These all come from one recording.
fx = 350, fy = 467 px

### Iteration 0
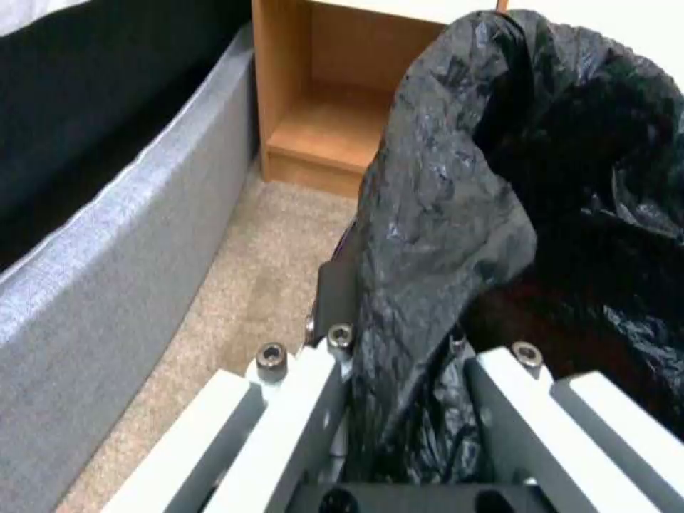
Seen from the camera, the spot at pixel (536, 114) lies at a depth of 16.6 cm.
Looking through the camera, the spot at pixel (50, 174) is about 34.5 cm away.
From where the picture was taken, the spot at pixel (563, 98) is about 16.1 cm away.

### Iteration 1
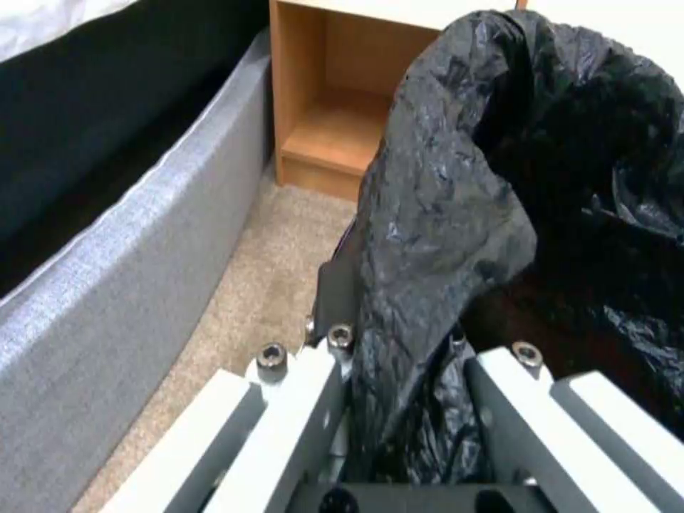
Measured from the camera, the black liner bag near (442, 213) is 11.0 cm away.
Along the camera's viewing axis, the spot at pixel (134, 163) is 42.2 cm out.
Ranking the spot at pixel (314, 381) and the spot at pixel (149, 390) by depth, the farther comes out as the spot at pixel (149, 390).
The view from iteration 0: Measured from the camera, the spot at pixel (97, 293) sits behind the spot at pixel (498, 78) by 20.3 cm.
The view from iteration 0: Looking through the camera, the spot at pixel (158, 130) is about 48.1 cm away.
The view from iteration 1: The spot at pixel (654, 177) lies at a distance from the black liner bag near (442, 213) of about 14.5 cm.
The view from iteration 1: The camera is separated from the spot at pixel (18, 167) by 30.1 cm.
